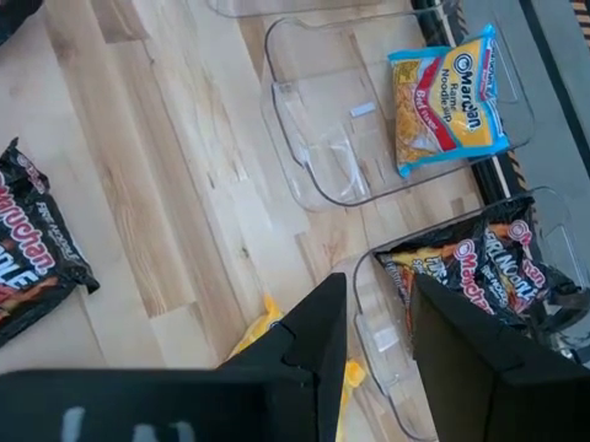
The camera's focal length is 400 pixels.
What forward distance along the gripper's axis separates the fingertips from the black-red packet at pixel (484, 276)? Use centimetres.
That'd be 26.5cm.

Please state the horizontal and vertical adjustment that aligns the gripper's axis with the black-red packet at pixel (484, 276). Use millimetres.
Move 127mm right and 140mm down.

